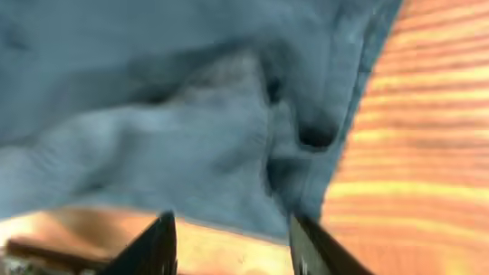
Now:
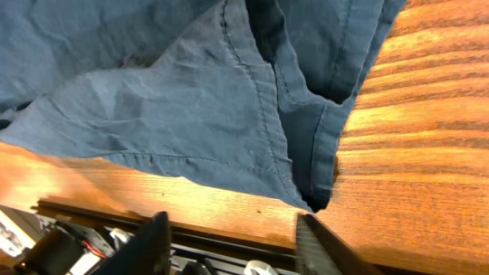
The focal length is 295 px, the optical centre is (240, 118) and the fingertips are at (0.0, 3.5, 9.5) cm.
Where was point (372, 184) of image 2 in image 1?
[347, 243]
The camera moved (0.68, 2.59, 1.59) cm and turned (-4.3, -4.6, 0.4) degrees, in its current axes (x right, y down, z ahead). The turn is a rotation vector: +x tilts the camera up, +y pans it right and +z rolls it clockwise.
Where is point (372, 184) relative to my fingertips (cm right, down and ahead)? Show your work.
Same point in image 1: (347, 243)
Lens distortion: small
Corrected for the turn = (347, 243) rotated by (4.3, 4.6, -0.4) degrees = (372, 220)
Shift in y = 220 - 184 = 36 px
Pixels from centre = 220 - 118 = 102 px
Depth = (focal length · move down - pixels from centre · move ahead) / shift = (295 · 2.59 - 102 · 1.59) / 36 = (764.05 - 162.18) / 36 = 601.87 / 36 = 16.7 cm
Right of the camera = (x - centre x) · depth / focal length = (372 - 240) · 16.7 / 295 = 7.5 cm
Down from the camera = (y - centre y) · depth / focal length = (184 - 118) · 16.7 / 295 = 3.7 cm
From the fingertips = (right, down, depth) - fingertips = (7.5, 3.7, 16.7) - (0.0, 3.5, 9.5) = (7.5, 0.2, 7.2) cm
Would the fingertips close on that exact spot? no
